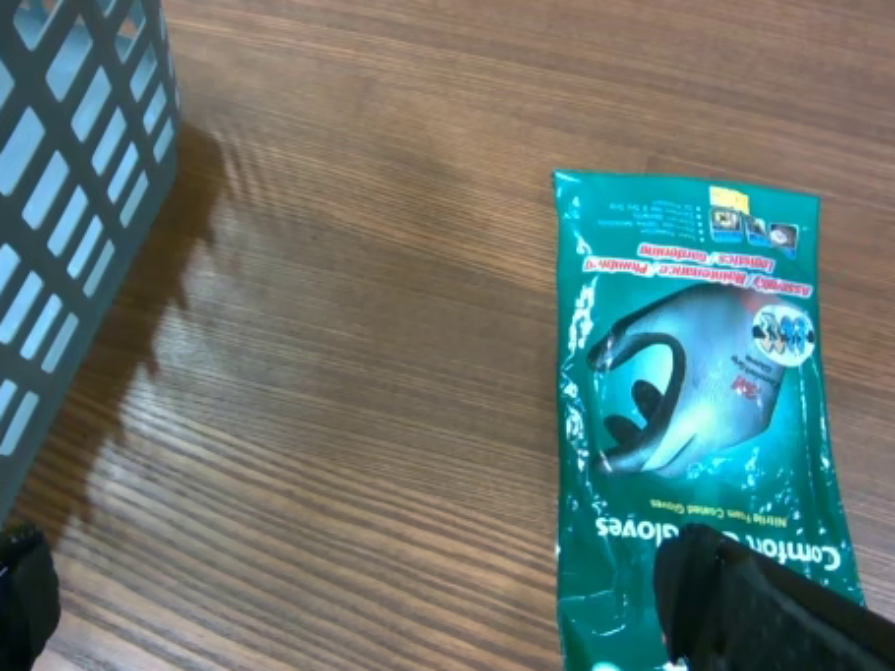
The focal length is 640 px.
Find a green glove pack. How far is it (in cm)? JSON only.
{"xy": [693, 398], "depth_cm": 30.1}
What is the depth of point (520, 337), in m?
0.327
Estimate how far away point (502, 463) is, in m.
0.306
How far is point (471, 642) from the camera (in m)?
0.280
